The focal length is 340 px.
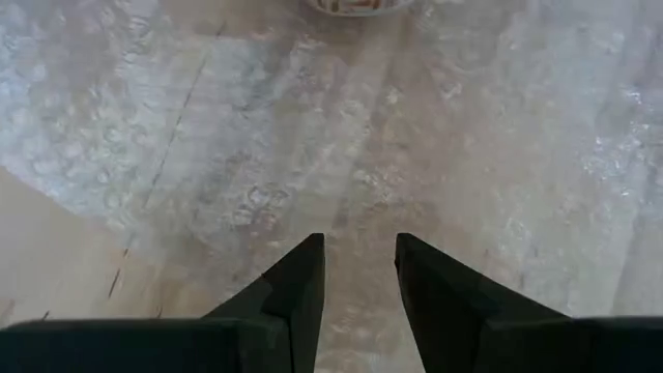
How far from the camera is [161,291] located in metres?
0.135

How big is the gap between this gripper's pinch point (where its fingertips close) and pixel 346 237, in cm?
3.4

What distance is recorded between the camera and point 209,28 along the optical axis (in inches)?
5.59

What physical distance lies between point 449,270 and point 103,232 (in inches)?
5.21

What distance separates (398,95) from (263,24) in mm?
66

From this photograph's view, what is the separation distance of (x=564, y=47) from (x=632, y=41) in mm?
35

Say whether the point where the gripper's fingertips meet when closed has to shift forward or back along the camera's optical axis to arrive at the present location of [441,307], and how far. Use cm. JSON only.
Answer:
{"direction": "back", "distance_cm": 3.7}

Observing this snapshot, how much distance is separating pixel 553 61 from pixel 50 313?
0.239 meters

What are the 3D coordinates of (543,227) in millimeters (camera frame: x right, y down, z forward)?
(92, 17, 147)

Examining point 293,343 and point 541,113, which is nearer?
point 293,343

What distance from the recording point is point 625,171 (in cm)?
15.3

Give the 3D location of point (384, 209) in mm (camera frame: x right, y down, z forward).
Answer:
(22, 9, 145)

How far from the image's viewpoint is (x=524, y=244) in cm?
14.6

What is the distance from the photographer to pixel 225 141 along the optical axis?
0.462 feet

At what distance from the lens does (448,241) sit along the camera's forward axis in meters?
0.146

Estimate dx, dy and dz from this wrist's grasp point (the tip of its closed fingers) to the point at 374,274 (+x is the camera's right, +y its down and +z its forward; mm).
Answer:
(7, 17, 33)

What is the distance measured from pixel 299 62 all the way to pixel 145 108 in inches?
2.63

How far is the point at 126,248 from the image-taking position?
0.134 metres

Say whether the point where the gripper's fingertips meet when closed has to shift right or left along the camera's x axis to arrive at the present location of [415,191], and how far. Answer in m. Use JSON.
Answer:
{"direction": "right", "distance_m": 0.025}

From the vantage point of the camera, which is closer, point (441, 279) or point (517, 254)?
point (441, 279)

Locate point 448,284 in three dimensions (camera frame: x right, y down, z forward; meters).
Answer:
(0.024, 0.020, 0.070)

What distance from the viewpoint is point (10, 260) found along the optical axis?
129 mm

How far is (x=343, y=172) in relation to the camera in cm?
14.4

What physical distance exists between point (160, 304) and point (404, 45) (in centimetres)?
15.1

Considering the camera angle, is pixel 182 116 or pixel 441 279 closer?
pixel 441 279
